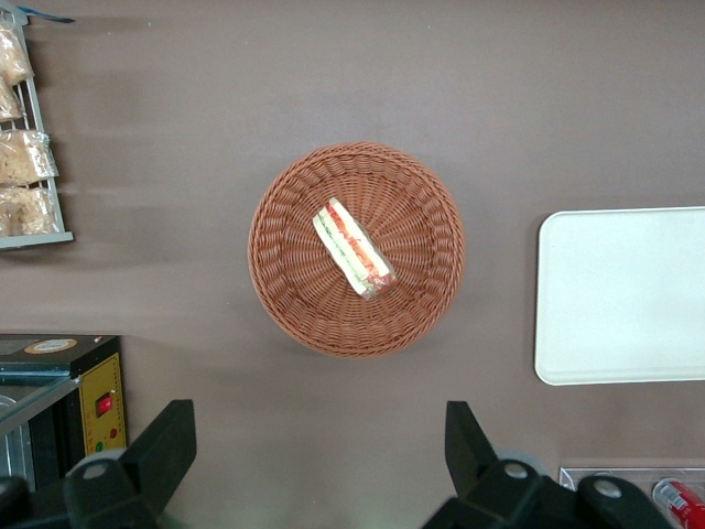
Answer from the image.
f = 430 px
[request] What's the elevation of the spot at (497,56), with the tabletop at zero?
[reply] Its height is 0.0cm.
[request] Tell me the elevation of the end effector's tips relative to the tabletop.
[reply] The drop is 47.7cm.
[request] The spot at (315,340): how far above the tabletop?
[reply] Its height is 4.8cm.
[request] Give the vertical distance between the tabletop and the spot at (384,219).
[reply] It's 1.5cm up.
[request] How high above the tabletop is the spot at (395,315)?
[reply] It's 2.1cm up.
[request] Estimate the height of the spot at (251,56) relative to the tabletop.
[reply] Its height is 0.0cm.
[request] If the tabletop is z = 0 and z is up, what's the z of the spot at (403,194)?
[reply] It's 1.5cm up.
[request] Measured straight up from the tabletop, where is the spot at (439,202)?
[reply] It's 5.2cm up.
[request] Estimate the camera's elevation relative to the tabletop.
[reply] The camera is at 63.1cm.
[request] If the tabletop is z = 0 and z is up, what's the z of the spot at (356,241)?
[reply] It's 9.4cm up.
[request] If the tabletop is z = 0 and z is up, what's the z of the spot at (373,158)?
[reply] It's 4.8cm up.
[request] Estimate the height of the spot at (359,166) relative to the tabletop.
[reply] It's 3.0cm up.
